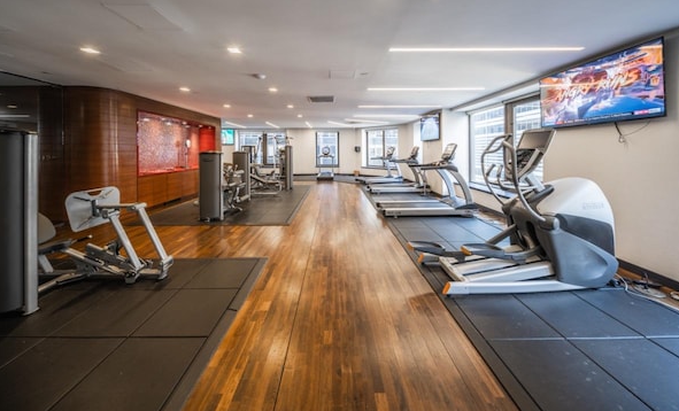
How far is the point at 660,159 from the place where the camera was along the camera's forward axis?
12.1ft

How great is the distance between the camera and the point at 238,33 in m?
3.76

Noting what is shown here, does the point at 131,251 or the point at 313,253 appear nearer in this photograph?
the point at 131,251

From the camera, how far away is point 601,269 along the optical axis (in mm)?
3417

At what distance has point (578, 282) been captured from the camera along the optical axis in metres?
3.41

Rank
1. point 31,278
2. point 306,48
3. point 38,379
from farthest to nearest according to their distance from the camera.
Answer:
point 306,48, point 31,278, point 38,379

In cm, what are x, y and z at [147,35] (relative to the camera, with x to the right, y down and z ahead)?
(-198, -176, 378)

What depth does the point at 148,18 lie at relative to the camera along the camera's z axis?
3.32 metres

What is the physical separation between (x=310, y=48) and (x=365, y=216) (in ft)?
12.6

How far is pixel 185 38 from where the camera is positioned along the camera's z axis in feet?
12.8

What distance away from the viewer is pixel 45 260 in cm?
353

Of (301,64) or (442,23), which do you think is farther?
(301,64)

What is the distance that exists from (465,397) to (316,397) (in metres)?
0.76

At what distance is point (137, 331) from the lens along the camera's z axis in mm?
2584

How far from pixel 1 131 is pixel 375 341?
2.98 m

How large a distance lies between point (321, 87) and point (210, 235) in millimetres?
3270

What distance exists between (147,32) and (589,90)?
4895 mm

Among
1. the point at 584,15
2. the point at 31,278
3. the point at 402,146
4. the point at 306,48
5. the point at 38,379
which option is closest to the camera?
the point at 38,379

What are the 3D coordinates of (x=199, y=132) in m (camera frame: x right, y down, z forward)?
(-4.42, -2.30, 11.63)

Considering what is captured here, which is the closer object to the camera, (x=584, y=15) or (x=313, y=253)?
(x=584, y=15)

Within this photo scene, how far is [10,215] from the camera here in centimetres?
262

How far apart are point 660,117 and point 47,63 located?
7264mm

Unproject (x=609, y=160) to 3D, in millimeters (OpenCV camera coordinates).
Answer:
(3035, -512, 4299)
